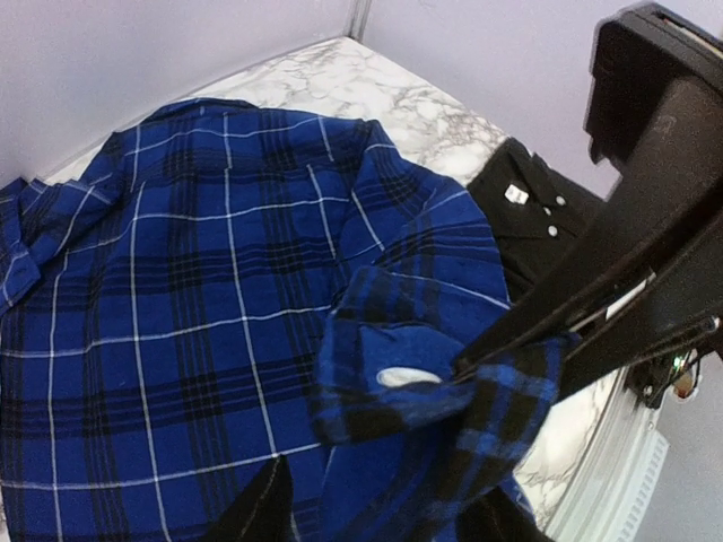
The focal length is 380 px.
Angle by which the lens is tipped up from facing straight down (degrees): 32
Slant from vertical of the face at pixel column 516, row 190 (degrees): 88
